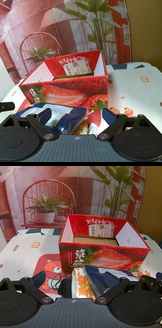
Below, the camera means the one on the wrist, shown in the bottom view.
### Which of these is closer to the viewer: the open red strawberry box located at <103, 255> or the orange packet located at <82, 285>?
The orange packet

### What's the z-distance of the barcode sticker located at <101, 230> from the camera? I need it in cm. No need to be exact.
46 cm

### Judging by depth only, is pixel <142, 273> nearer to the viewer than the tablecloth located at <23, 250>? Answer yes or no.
Yes

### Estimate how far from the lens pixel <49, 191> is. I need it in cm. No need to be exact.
52 cm

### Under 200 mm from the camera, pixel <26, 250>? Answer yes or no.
No

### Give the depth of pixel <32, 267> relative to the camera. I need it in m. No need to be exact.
0.32 m

